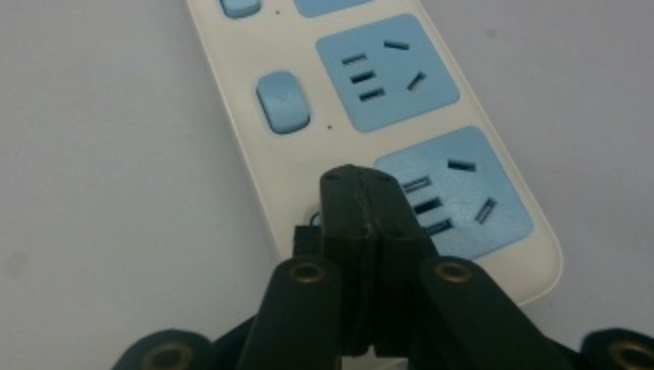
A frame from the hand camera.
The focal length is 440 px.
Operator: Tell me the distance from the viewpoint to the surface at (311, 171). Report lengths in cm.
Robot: 11.7
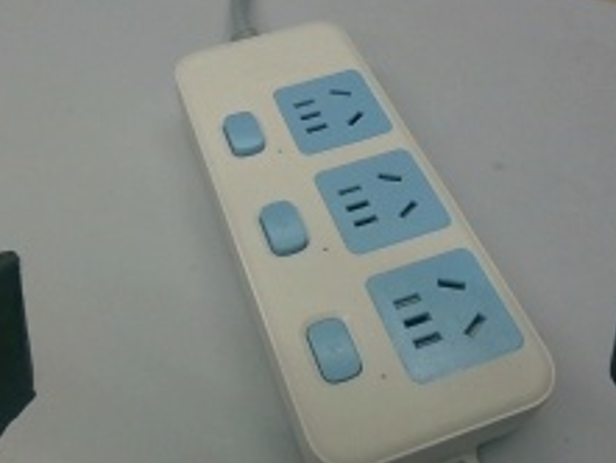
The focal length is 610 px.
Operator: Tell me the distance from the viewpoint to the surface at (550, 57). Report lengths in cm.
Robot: 27.9
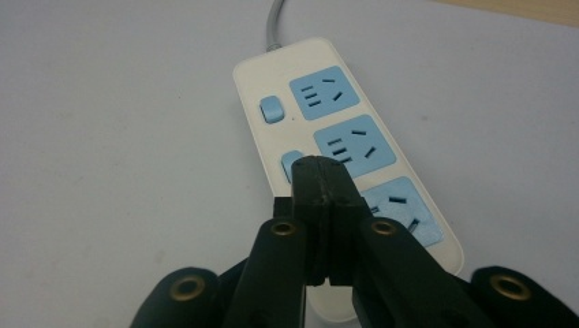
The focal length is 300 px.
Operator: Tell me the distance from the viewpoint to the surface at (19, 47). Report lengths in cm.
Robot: 29.8
